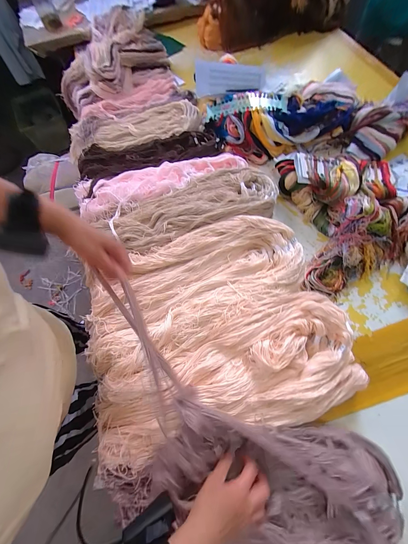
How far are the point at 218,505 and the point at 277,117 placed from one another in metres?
0.93

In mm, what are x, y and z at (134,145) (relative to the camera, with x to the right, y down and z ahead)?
(-225, -407, 714)

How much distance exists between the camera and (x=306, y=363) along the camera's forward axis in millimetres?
435

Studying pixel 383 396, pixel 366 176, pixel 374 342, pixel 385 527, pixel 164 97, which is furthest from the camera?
pixel 164 97

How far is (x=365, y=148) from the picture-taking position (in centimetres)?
70.4

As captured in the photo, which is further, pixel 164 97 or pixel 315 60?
pixel 315 60

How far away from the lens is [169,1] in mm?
1031

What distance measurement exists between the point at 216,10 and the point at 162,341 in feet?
4.53

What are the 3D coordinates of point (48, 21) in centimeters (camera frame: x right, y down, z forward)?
(-69.7, -112.4, 99.3)

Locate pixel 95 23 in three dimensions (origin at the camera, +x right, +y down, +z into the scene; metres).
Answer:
(-0.451, -1.033, 0.922)

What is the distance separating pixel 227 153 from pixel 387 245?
1.631 feet

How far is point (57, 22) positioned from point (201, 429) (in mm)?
1632

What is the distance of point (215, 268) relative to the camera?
53.1 cm

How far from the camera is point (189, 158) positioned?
67.1cm

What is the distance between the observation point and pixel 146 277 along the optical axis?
505 mm

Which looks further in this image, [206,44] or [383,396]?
[206,44]

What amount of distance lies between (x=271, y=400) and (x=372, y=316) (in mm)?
319

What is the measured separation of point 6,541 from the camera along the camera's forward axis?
0.15m

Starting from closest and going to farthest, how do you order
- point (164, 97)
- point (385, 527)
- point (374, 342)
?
point (385, 527) → point (374, 342) → point (164, 97)

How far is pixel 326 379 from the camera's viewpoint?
0.42 metres

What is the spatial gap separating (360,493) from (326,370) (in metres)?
0.18

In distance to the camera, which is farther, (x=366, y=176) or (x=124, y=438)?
(x=366, y=176)

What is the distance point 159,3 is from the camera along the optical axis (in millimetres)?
1046
